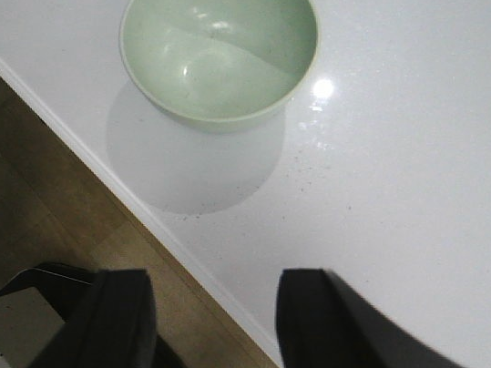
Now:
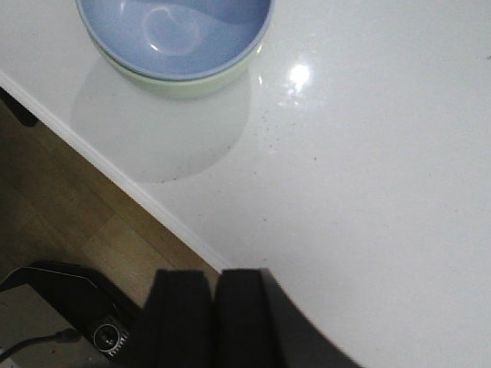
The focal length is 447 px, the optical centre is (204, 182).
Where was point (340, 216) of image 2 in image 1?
[372, 272]
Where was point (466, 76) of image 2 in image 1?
out of view
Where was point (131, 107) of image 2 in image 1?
[158, 135]
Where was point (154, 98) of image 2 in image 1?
[183, 128]
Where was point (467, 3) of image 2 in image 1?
out of view
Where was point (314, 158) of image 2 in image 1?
[348, 207]
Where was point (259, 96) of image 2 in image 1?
[293, 134]
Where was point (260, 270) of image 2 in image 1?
on the gripper
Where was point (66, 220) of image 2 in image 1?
[77, 223]
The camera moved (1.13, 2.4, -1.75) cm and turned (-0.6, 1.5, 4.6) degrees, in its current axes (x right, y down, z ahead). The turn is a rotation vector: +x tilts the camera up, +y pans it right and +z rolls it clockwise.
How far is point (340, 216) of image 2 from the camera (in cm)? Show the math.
Same point in image 1: (372, 272)
Lens distortion: small
Corrected for the turn = (372, 272) rotated by (0.6, -1.5, -4.6) degrees = (365, 253)
Shift in y = 253 - 216 = 37 px
Pixels from centre = 253 - 182 = 71 px
Depth = (focal length * move down - pixels from centre * move ahead) / shift = (447 * 2.4 - 71 * (-1.75)) / 37 = (1072.8 - (-124.25)) / 37 = 1197.05 / 37 = 32.4 cm
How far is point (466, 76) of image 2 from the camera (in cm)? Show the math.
Same point in image 1: out of view, so can't triangulate
Depth by eye ≈ 35.5 cm
